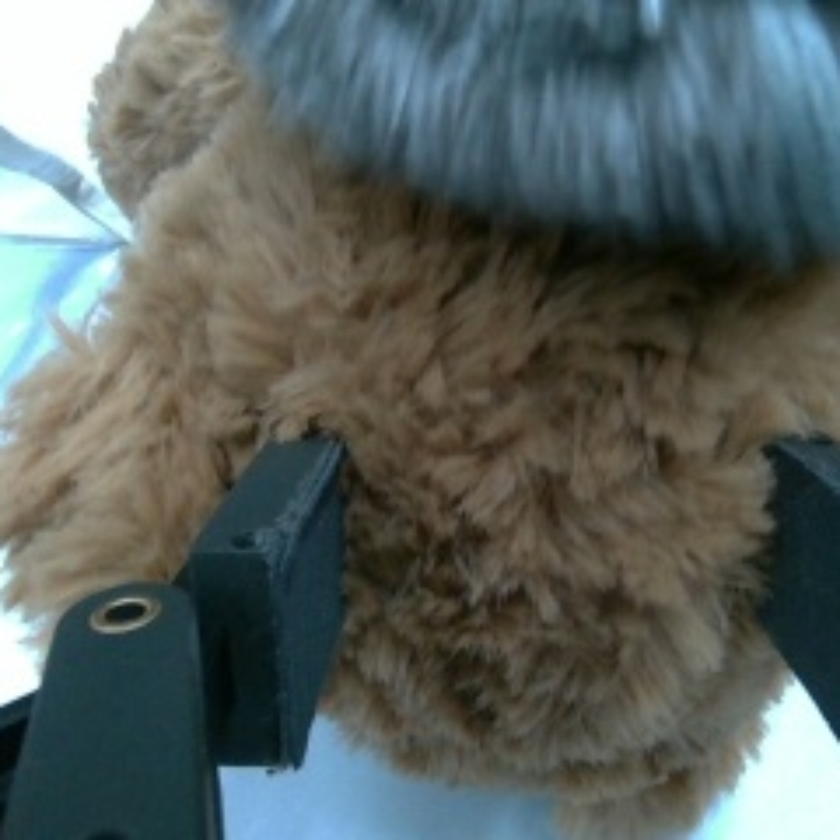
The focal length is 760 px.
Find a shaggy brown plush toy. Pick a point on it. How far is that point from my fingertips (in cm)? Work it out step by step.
Where the fingertips would meet: pixel (544, 470), depth ≈ 11.4 cm
Shaggy brown plush toy: pixel (554, 376), depth ≈ 8.0 cm
Forward = object depth − fingertip depth = 8.0 − 11.4 = -3.4 cm
Right of the fingertips ≈ -0.2 cm
Down from the fingertips ≈ -1.2 cm
Straight-line distance = √(forward² + right² + down²) = √((-3.4)² + (-0.2)² + (-1.2)²) = 3.6 cm
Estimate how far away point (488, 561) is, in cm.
8.1
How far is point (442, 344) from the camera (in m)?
0.081
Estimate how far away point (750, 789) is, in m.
0.154
